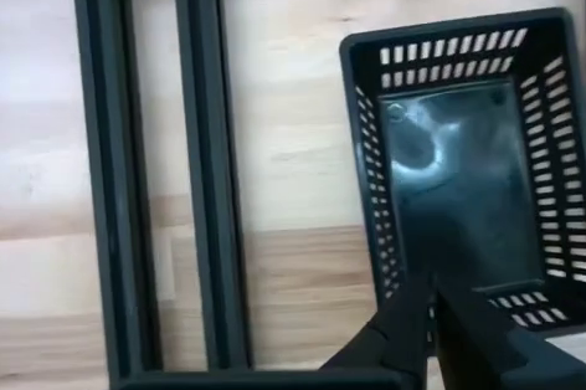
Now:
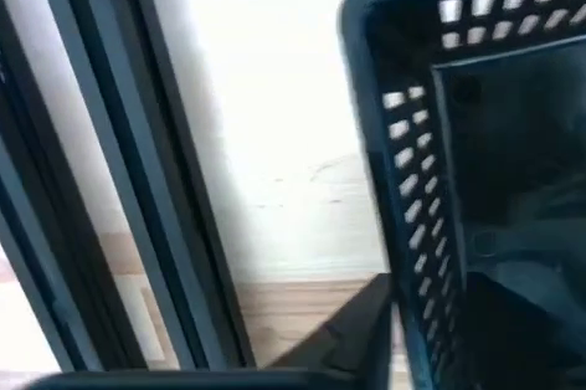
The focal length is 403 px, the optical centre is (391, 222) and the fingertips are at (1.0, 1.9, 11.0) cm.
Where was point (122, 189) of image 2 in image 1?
[193, 165]
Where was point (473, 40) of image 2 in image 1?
[397, 80]
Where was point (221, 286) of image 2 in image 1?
[238, 236]
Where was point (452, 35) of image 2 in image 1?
[386, 75]
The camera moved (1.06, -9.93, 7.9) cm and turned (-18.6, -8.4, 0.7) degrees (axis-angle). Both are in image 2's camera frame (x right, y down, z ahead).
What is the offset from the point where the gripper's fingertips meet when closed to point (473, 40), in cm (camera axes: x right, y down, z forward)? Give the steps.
Same point in image 1: (397, 80)
Lens distortion: small
Without the rotation = (397, 80) rotated by (18.6, 8.4, -0.7) degrees = (461, -97)
Disparity in y = -97 - 40 = -137 px
Pixels from centre = -97 - 222 = -319 px
Depth = (focal length * move down - pixels from centre * move ahead) / disparity = (403 * (-9.93) - (-319) * 7.9) / (-137) = (-4001.79 - (-2520.1)) / (-137) = -1481.69 / (-137) = 10.8 cm
Right of the camera = (x - centre x) * depth / focal length = (473 - 391) * 10.8 / 403 = 2.2 cm
Down from the camera = (y - centre y) * depth / focal length = (40 - 222) * 10.8 / 403 = -4.9 cm
From the fingertips = (right, down, depth) - fingertips = (2.2, -4.9, 10.8) - (1.0, 1.9, 11.0) = (1.2, -6.8, -0.2) cm
Would closing now pinch that exact spot? no
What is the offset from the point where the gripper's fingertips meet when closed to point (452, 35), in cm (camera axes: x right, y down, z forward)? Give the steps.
Same point in image 1: (386, 75)
Lens distortion: small
Without the rotation = (386, 75) rotated by (18.6, 8.4, -0.7) degrees = (448, -103)
Disparity in y = -103 - 35 = -138 px
Pixels from centre = -103 - 222 = -325 px
Depth = (focal length * move down - pixels from centre * move ahead) / disparity = (403 * (-9.93) - (-325) * 7.9) / (-138) = (-4001.79 - (-2567.5)) / (-138) = -1434.29 / (-138) = 10.4 cm
Right of the camera = (x - centre x) * depth / focal length = (452 - 391) * 10.4 / 403 = 1.6 cm
Down from the camera = (y - centre y) * depth / focal length = (35 - 222) * 10.4 / 403 = -4.8 cm
From the fingertips = (right, down, depth) - fingertips = (1.6, -4.8, 10.4) - (1.0, 1.9, 11.0) = (0.6, -6.7, -0.6) cm
Would closing now pinch that exact spot? no
